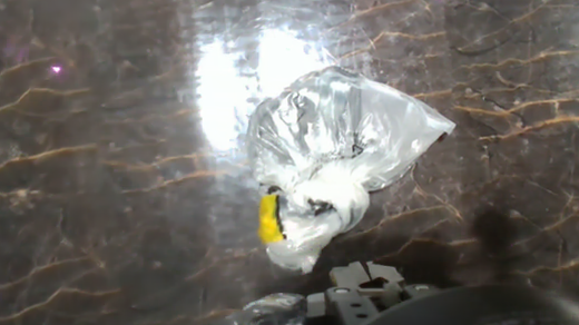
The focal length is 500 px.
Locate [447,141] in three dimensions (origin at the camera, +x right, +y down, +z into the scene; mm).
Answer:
(112, -15, 362)

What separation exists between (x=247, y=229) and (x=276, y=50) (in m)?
0.131

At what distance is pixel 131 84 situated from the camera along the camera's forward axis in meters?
0.366

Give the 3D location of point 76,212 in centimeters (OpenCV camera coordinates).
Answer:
(-15.6, 3.6, 36.6)

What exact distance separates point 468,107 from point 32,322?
351 millimetres

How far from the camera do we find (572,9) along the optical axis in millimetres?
361

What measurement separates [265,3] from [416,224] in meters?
0.192

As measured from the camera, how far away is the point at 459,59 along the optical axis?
36.2cm

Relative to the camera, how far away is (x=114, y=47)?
0.366 meters

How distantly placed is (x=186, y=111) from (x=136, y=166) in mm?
54

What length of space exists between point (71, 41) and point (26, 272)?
172mm

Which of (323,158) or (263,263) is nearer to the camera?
(323,158)

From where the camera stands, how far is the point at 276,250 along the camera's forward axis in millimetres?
313

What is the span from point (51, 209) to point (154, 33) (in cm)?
14.9

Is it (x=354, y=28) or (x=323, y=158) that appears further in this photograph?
(x=354, y=28)

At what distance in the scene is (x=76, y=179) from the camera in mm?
366

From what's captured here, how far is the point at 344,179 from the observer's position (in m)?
0.320

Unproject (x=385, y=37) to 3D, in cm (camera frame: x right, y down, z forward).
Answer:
(6.9, -8.9, 36.3)

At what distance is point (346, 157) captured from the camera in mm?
321

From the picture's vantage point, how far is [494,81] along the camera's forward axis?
362 millimetres
